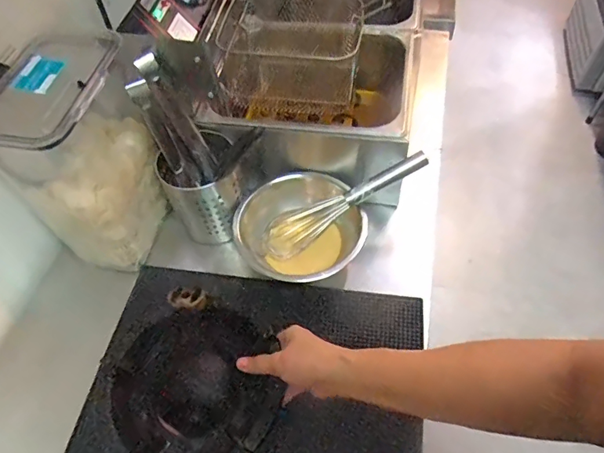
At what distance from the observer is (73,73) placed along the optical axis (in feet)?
1.74

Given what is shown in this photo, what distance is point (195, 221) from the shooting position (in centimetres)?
71.5

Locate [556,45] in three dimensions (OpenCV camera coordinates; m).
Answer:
(1.329, -0.947, 2.372)

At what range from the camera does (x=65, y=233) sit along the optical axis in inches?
26.46

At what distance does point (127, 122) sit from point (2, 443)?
1.549 feet

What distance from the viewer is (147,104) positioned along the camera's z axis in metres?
0.56

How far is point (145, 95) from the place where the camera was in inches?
21.84

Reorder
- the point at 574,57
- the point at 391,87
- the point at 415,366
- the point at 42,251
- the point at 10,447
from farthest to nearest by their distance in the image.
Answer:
1. the point at 574,57
2. the point at 391,87
3. the point at 42,251
4. the point at 10,447
5. the point at 415,366

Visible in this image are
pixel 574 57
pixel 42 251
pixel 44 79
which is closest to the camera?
pixel 44 79

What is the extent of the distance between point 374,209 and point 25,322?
0.58 meters

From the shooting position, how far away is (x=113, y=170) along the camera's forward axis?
0.66 meters

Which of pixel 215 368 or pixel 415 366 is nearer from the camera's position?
pixel 415 366

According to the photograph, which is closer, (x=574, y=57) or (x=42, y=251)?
(x=42, y=251)

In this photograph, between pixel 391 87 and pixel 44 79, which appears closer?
pixel 44 79

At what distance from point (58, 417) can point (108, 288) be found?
20.6 centimetres

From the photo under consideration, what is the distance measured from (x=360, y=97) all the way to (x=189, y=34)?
0.35 meters

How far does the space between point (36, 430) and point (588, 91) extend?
2.45 meters

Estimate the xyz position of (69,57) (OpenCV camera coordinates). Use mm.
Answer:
(-280, -203, 546)

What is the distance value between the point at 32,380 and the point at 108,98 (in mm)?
435

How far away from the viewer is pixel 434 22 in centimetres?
109.1

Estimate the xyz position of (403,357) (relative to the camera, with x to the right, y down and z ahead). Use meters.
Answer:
(0.100, 0.130, 0.448)

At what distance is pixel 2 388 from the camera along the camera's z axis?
63.7cm

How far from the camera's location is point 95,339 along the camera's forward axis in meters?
0.75
